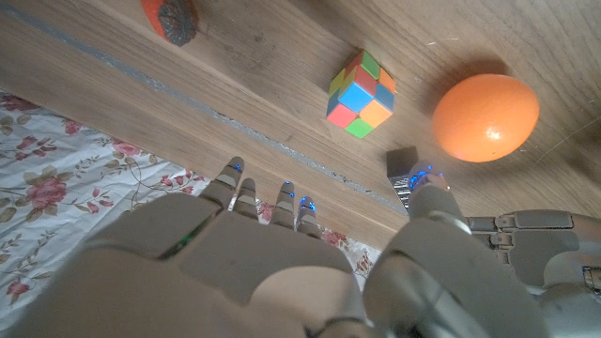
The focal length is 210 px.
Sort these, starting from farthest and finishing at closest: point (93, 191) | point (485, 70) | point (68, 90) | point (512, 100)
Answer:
point (93, 191) → point (68, 90) → point (485, 70) → point (512, 100)

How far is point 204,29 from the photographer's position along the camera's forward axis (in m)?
0.226

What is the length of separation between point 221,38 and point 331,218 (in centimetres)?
45.9

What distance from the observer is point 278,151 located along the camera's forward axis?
1.242ft

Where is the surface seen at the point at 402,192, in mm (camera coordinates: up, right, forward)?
(-23, 149, 318)

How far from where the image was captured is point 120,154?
1.584 feet

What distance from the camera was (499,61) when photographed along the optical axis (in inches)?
7.48

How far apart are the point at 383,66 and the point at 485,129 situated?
106 millimetres

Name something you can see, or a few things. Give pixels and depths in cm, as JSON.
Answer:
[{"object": "orange", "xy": [485, 116], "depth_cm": 17.0}]

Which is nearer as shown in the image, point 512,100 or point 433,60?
point 512,100

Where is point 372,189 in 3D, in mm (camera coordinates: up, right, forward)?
(-23, 134, 412)

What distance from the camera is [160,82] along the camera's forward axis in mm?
303

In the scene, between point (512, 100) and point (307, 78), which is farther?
point (307, 78)

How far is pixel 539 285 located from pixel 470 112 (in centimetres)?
20.2

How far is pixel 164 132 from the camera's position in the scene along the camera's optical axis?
0.410 m

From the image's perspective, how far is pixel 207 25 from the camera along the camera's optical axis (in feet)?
0.728

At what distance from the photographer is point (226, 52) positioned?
0.241 metres

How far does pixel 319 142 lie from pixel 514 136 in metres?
0.219
